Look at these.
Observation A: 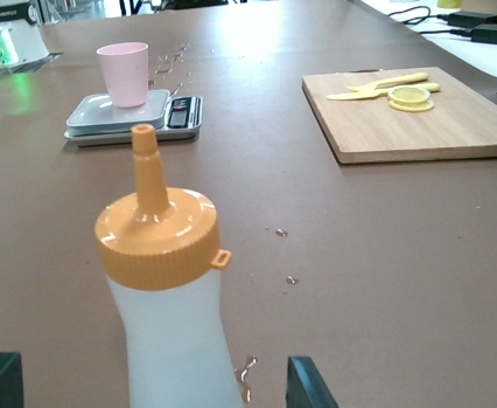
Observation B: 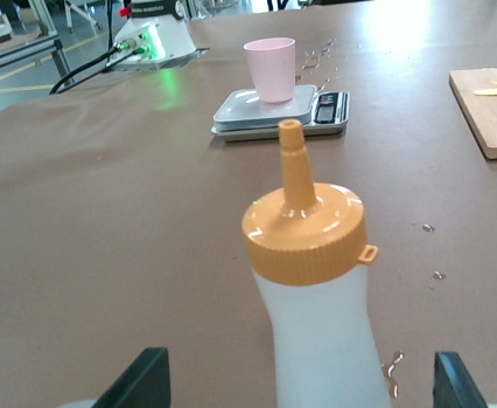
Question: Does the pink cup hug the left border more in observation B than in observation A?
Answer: No.

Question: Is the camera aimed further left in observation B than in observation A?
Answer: Yes.

